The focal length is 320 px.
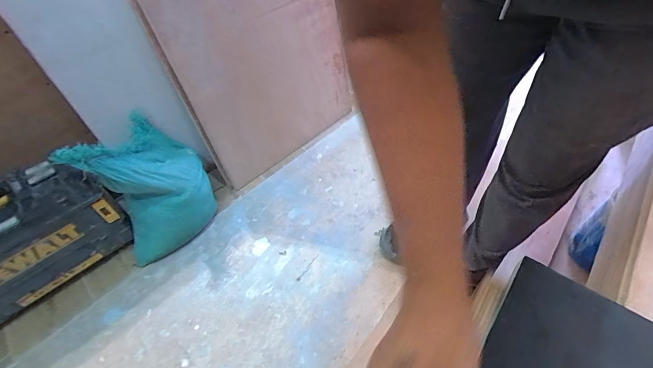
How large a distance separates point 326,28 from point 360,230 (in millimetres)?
671

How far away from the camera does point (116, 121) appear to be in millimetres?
864

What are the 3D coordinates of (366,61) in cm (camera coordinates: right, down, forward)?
(3.4, -10.2, 26.7)

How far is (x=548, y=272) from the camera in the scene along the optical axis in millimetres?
279

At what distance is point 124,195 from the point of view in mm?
838

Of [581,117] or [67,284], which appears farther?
[67,284]

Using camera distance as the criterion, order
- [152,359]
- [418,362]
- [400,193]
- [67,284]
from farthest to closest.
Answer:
[67,284] > [152,359] > [400,193] > [418,362]

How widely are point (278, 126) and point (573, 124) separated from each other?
2.845 ft

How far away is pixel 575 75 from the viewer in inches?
16.11

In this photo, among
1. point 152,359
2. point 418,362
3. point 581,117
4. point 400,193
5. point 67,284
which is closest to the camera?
point 418,362

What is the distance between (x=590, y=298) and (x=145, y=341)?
35.46 inches

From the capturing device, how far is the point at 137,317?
83.1 cm

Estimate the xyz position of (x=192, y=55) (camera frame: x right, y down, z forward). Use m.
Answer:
(-0.352, -0.336, 0.837)

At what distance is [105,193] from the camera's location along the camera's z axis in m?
0.81

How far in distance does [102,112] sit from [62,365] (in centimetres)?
62.0

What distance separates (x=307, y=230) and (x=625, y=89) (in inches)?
30.47

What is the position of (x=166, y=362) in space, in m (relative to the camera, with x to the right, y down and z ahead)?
(-0.379, 0.423, 0.757)

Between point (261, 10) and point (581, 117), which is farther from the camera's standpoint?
point (261, 10)

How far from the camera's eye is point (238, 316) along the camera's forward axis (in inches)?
32.51

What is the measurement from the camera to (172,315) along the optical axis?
825 mm

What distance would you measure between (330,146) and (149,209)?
0.64m

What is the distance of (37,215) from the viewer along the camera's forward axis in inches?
29.61
